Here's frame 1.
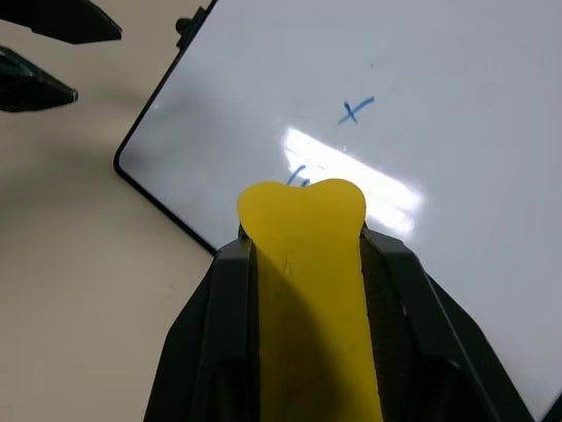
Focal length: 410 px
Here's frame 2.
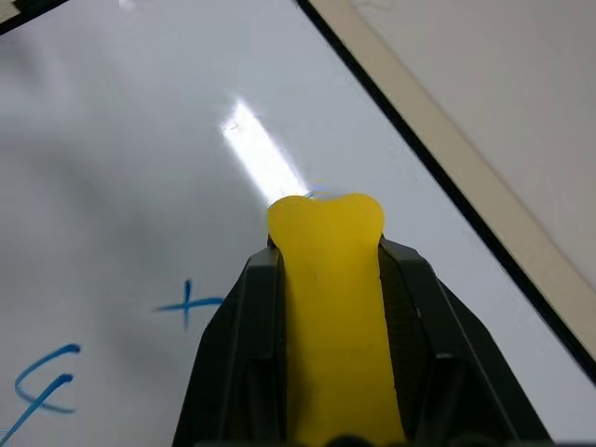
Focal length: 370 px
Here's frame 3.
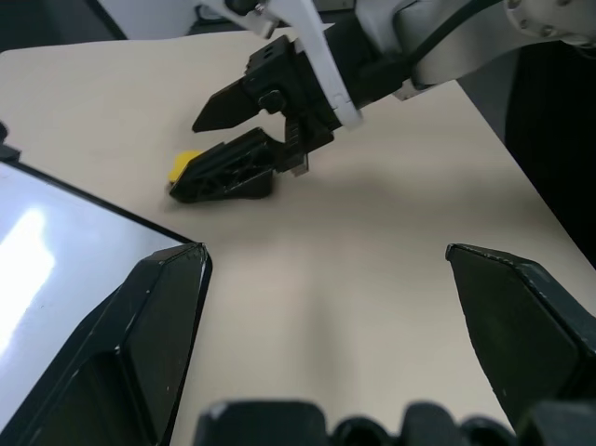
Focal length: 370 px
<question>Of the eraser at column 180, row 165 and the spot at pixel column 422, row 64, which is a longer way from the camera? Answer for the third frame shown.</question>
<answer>the eraser at column 180, row 165</answer>
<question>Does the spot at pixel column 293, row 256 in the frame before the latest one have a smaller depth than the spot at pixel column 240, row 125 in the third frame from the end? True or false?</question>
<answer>true</answer>
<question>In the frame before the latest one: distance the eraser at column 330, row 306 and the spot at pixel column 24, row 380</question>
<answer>~10.7 cm</answer>
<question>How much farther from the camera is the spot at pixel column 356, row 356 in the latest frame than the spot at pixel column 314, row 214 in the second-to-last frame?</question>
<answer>8.1 cm</answer>
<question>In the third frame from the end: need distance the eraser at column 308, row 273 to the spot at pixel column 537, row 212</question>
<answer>~13.0 cm</answer>
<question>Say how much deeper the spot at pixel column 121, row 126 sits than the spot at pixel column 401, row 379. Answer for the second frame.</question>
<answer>~6.5 cm</answer>
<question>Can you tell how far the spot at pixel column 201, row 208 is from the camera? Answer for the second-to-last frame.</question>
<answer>~13.2 cm</answer>
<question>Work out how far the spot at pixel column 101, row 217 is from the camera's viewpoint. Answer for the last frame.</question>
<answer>~18.9 cm</answer>
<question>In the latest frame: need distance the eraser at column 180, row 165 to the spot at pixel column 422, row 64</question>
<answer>~17.1 cm</answer>
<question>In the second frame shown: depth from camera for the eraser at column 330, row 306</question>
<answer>~8.8 cm</answer>
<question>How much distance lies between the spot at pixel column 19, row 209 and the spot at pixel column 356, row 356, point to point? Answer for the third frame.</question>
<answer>~17.5 cm</answer>
